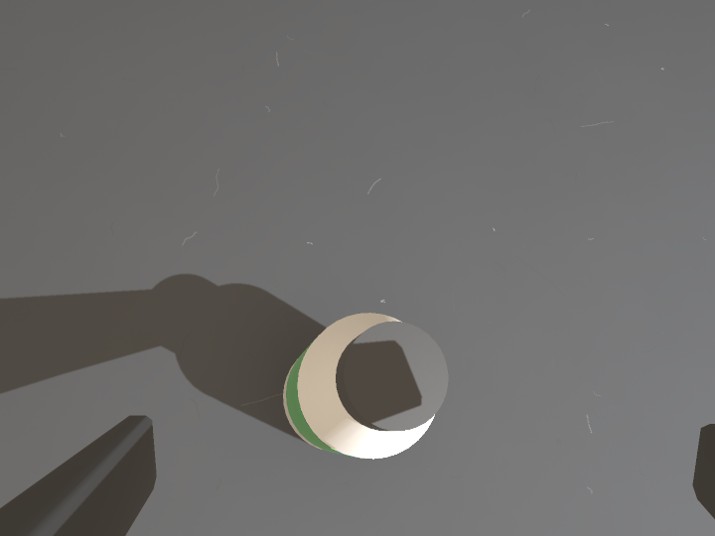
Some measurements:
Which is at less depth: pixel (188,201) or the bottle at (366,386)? It's the bottle at (366,386).
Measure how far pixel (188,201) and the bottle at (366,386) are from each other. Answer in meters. I'd say 0.144 m.
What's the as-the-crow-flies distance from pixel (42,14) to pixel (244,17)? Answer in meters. 0.095 m or so.
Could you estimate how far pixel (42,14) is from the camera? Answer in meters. Approximately 0.262 m.
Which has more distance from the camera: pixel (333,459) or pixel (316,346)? Looks like pixel (333,459).
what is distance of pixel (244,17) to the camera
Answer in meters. 0.285 m or so.
